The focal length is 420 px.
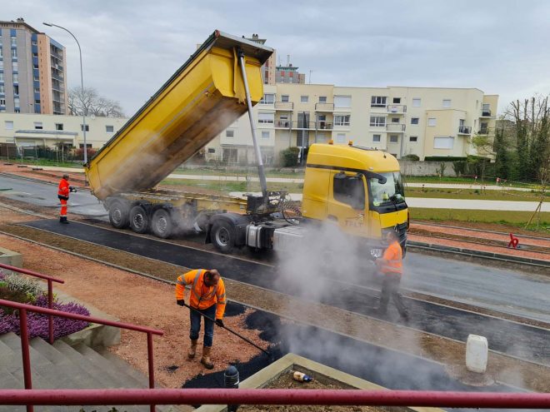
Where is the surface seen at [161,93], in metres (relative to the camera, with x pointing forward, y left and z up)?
(10.48, 2.86, 2.83)

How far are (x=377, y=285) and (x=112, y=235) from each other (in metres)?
8.49

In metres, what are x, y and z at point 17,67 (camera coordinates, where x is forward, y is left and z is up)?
(73.56, 45.58, 24.45)

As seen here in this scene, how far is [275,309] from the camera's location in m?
7.87

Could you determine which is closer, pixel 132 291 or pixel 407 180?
pixel 132 291

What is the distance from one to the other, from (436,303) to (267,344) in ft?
14.2

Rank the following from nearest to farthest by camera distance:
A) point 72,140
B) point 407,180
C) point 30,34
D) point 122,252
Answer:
1. point 122,252
2. point 407,180
3. point 72,140
4. point 30,34

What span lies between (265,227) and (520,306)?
610 cm

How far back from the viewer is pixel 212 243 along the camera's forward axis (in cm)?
1223

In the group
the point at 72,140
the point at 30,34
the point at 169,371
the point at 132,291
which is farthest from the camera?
the point at 30,34

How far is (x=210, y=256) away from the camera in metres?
11.5

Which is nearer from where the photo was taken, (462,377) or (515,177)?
(462,377)

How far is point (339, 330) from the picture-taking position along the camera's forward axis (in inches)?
279

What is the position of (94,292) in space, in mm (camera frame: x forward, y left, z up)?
(7988, 3462, -1663)

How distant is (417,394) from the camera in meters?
1.80

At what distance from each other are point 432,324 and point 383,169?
345 cm

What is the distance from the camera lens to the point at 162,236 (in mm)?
13234

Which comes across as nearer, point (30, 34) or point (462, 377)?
point (462, 377)

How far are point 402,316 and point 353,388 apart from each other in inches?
135

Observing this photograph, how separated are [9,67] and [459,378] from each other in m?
87.8

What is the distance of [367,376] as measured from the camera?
5.62 metres

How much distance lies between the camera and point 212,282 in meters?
5.55

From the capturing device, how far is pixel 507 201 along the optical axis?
2764cm
